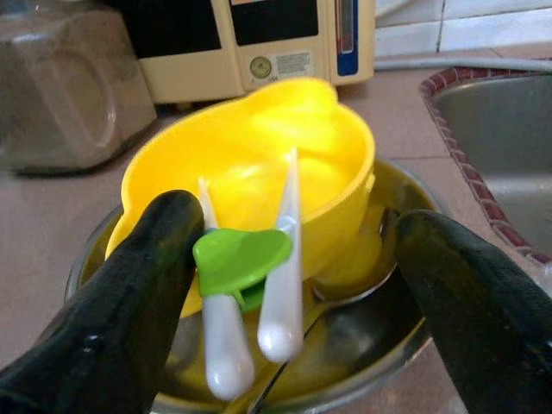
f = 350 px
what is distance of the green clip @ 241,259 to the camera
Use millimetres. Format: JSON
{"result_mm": 84}
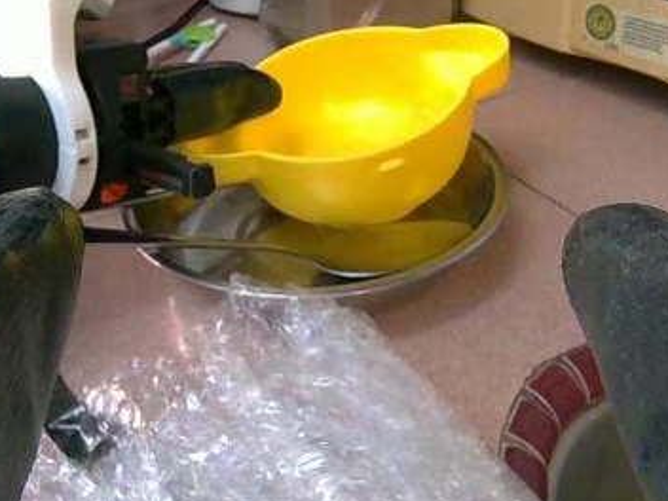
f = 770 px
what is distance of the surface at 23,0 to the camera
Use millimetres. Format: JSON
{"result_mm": 231}
